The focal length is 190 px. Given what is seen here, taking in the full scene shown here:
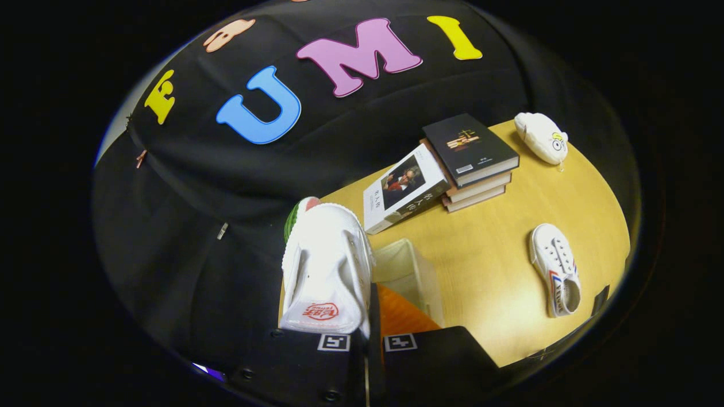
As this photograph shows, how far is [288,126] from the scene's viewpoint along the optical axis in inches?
24.89

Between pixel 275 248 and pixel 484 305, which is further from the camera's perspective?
pixel 275 248

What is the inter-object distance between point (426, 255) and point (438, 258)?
32 mm

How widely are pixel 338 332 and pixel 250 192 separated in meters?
0.94

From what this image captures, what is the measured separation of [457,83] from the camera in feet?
1.68

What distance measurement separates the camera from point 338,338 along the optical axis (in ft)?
0.20

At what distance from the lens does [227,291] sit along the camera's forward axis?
68.0 cm

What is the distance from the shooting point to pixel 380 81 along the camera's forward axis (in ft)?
1.72

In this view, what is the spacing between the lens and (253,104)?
1.754 feet

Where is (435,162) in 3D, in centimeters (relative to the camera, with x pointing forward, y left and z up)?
(41.3, -17.2, 11.2)

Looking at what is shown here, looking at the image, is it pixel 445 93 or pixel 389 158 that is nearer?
pixel 445 93

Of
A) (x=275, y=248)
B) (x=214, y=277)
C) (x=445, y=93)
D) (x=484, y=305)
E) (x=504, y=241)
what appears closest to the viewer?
(x=484, y=305)

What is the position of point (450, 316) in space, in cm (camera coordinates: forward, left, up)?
(29.2, -18.3, -26.6)

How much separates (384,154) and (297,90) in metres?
0.46

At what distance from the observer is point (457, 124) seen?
47.0 cm

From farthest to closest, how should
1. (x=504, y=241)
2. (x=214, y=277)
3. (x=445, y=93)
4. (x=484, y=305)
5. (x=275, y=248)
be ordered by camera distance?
(x=275, y=248), (x=214, y=277), (x=445, y=93), (x=504, y=241), (x=484, y=305)

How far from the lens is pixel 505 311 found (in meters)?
0.23

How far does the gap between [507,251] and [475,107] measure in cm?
66.2

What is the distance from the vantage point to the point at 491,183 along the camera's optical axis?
0.36 meters

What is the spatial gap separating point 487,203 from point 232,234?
117.6 centimetres

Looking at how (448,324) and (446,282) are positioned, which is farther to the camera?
(446,282)

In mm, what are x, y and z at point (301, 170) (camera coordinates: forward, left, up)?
(785, 265, 165)

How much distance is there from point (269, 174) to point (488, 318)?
0.95 meters
